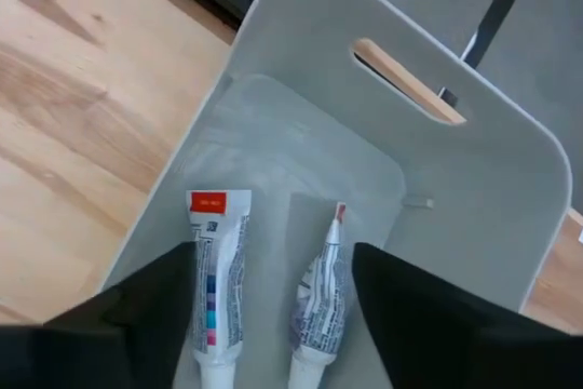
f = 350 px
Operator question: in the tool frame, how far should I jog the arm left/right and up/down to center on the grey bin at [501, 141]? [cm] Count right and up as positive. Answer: 9.3, 2.8
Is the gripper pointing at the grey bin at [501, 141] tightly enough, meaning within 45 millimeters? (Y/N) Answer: N
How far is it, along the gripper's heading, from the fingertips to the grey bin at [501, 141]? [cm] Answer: 4.2
